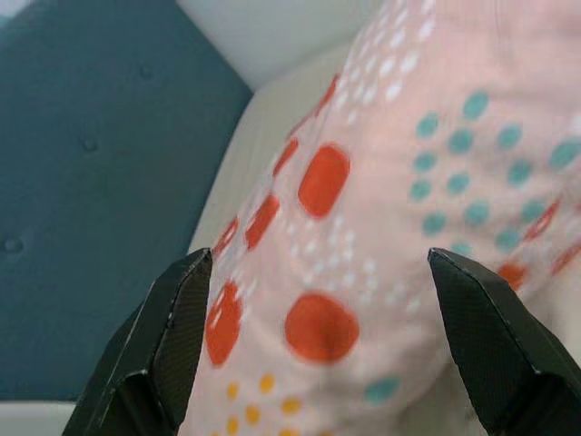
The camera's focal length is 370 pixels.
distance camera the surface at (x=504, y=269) 0.20 m.
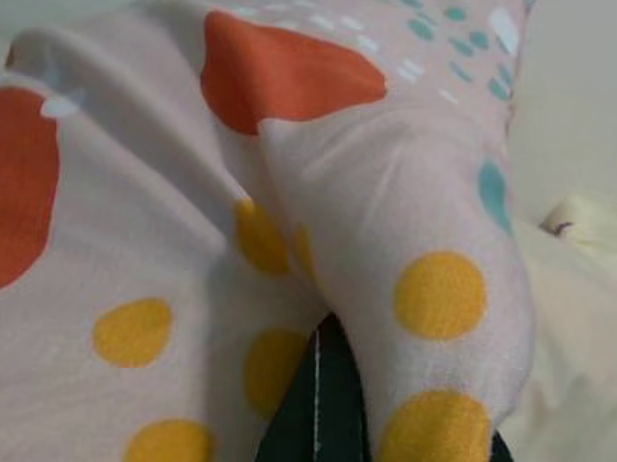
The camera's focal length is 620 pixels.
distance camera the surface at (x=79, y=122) 0.13 m.
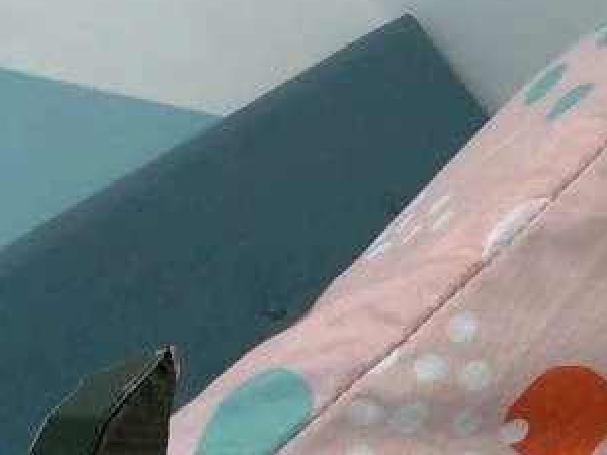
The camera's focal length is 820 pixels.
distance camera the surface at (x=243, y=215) 0.85 m.
